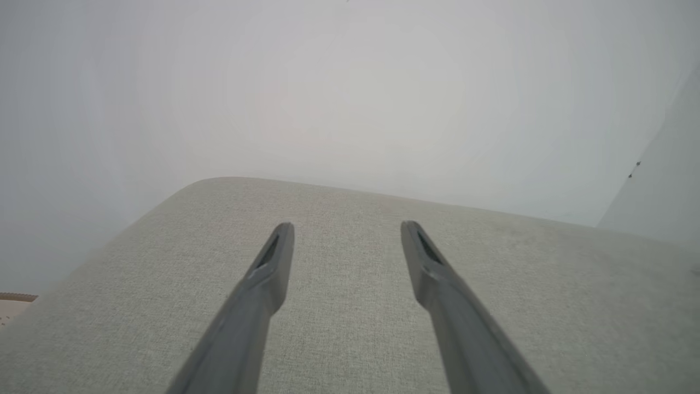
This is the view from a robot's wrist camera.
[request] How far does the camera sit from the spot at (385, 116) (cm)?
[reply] 59.3 cm
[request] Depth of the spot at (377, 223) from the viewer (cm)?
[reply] 39.1 cm
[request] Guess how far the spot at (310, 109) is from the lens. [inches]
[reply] 22.9 in
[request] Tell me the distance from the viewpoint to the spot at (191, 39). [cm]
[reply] 50.4 cm
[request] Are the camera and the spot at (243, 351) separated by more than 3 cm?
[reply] yes
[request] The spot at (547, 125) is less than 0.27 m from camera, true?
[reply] no
